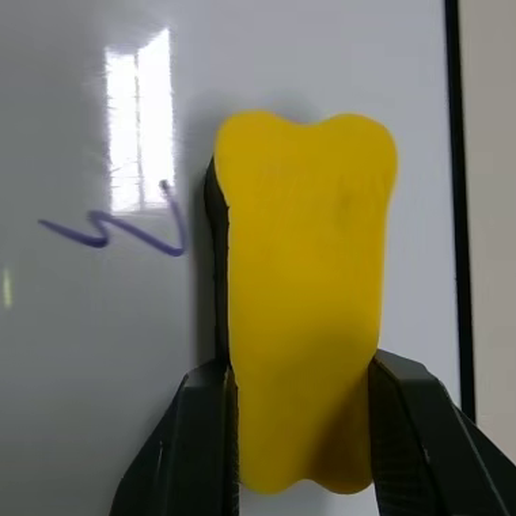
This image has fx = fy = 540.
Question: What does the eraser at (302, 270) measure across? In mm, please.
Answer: ~28 mm

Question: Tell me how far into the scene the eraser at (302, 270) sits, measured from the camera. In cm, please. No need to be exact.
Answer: ~9 cm

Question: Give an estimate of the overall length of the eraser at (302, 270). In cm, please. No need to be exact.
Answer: ~6 cm

